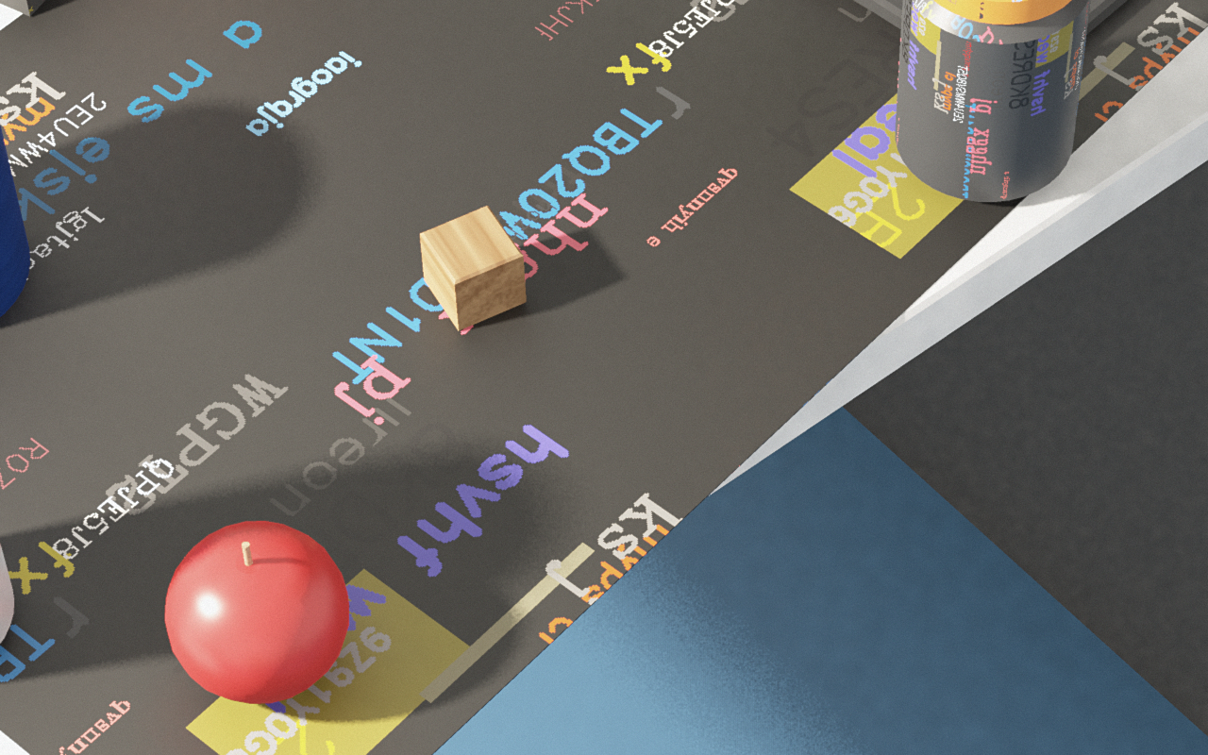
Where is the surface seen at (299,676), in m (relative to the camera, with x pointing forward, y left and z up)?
(1.132, 0.100, -0.098)

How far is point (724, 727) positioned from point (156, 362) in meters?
0.932

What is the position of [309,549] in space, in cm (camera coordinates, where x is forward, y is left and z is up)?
(113.8, 9.7, -5.7)

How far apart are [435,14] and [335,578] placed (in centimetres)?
30.5

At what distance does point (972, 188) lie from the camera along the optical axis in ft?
4.198

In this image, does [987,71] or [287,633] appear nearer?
[287,633]

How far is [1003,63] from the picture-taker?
122.7 centimetres

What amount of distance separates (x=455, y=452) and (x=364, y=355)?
56 mm

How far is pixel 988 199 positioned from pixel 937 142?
32 mm

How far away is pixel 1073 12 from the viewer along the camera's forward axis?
1.226 m

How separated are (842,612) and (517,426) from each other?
97.4cm

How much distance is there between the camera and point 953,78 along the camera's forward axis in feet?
4.066

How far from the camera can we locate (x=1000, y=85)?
1236 mm

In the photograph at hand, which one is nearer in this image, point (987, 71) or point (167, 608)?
point (167, 608)

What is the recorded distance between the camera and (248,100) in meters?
1.334

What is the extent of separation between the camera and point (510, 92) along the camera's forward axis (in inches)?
52.50

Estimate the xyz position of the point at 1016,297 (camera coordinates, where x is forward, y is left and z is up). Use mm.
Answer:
(2024, -242, 47)

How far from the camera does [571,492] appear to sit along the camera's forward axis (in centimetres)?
121.2

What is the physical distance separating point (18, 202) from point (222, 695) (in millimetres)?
230

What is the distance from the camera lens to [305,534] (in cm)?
115.0
